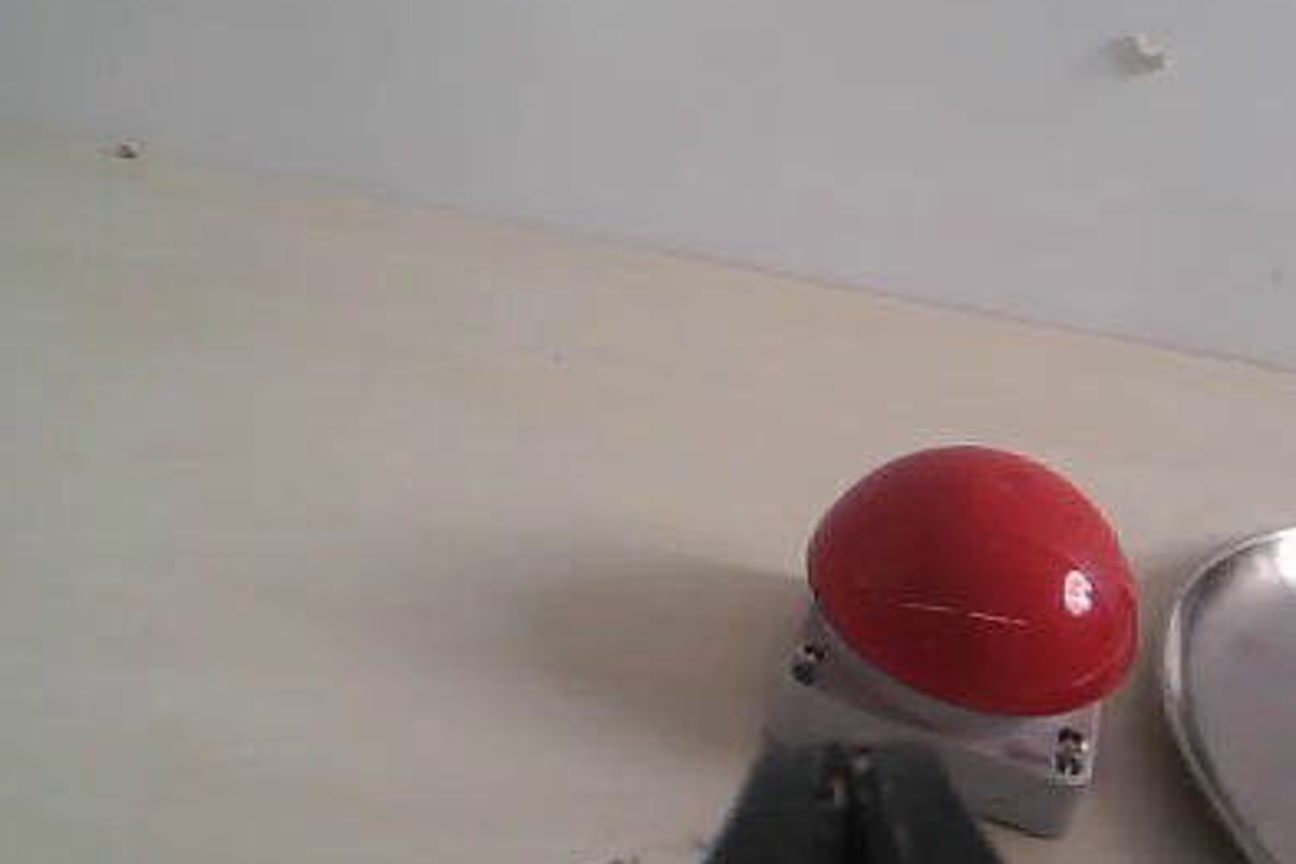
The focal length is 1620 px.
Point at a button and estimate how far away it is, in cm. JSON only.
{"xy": [974, 578], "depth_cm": 35.9}
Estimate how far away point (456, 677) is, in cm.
42.0
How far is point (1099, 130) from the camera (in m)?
0.644
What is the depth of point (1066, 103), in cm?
63.7
